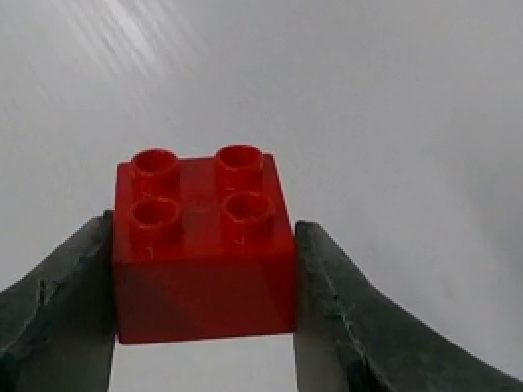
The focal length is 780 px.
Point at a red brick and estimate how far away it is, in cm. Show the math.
Position in the image: (203, 240)
Endpoints: (113, 249), (294, 237)
Apparent span = sqrt((294 - 113)**2 + (249 - 237)**2) = 181 px
Physical span ~ 3.0 cm
Depth = focal length * physical span / apparent span = 780 * 3.0 / 181 = 12.9 cm
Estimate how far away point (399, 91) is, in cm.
29.0
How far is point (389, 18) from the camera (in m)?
0.288
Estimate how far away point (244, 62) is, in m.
0.303
